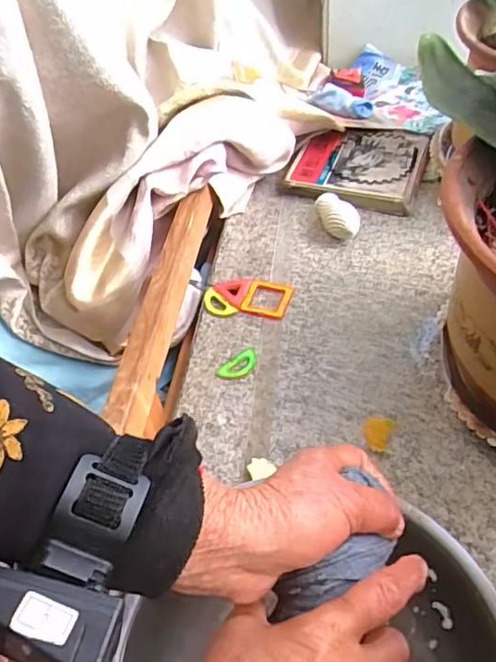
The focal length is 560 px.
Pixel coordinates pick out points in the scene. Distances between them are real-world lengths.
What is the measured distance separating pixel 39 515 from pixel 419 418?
43.1 centimetres

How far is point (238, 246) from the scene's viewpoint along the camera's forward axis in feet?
2.593

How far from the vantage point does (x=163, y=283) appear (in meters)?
0.601

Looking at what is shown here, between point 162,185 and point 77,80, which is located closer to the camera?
point 77,80

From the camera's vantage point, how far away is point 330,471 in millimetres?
330

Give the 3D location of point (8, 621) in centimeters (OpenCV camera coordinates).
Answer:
(-9.8, 11.9, 23.8)

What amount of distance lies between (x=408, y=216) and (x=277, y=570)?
632 millimetres

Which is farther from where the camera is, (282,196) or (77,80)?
(282,196)

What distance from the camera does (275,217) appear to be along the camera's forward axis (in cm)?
82.7

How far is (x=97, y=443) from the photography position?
0.281 m

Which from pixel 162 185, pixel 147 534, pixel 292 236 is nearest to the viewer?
pixel 147 534

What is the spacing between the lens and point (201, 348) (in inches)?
26.55

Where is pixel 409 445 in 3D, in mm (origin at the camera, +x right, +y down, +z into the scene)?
(163, 115, 570)

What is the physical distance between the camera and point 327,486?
12.47 inches

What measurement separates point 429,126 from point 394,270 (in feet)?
1.073

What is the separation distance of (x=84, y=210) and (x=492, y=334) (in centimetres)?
48.2

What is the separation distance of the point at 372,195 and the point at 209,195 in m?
0.246

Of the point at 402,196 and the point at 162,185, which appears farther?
the point at 402,196

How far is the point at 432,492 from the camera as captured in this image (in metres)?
0.537

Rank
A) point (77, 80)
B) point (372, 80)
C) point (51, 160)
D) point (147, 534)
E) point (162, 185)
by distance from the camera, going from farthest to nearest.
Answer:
1. point (372, 80)
2. point (162, 185)
3. point (51, 160)
4. point (77, 80)
5. point (147, 534)

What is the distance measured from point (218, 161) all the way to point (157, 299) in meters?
0.215

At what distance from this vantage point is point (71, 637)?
0.784 ft

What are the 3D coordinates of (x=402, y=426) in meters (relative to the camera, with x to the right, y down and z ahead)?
(0.160, 0.099, 0.584)
